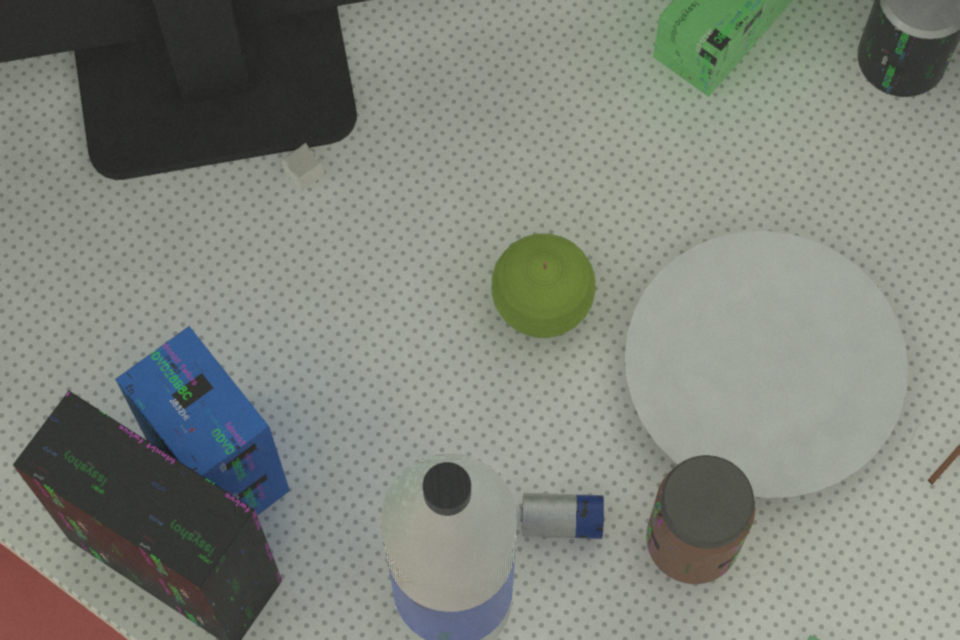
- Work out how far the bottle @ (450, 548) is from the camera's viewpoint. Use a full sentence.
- From the lens, the bottle @ (450, 548) is about 1.3 m away.
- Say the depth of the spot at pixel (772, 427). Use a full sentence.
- The distance from the camera to the spot at pixel (772, 427) is 1.6 m.
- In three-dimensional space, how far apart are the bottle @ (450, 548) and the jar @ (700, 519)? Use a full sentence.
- Taking depth into account, the bottle @ (450, 548) and the jar @ (700, 519) are 0.2 m apart.
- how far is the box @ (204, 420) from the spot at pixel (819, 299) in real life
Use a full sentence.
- The vector from the spot at pixel (819, 299) to the box @ (204, 420) has a length of 0.5 m.
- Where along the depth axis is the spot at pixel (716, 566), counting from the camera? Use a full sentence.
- From the lens, the spot at pixel (716, 566) is about 1.5 m away.
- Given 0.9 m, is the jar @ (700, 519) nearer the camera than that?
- No.
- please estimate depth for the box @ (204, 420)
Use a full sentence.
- The box @ (204, 420) has a depth from the camera of 1.4 m.
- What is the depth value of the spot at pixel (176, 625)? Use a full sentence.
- The camera's distance to the spot at pixel (176, 625) comes out to 1.6 m.
